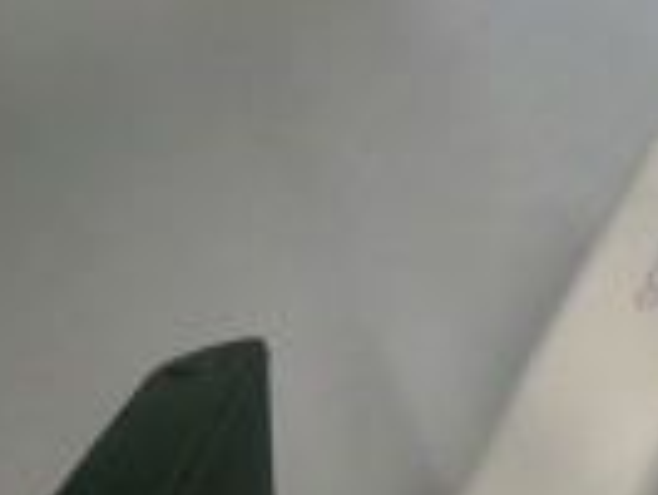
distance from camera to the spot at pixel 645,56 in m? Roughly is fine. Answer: 0.17 m
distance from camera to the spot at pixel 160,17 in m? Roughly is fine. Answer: 0.20 m
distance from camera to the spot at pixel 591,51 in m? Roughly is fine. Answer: 0.17 m
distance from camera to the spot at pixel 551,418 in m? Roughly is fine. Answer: 0.11 m
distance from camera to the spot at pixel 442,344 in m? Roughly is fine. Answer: 0.14 m
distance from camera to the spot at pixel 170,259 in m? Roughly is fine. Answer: 0.17 m
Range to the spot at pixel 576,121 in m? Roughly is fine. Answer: 0.16 m
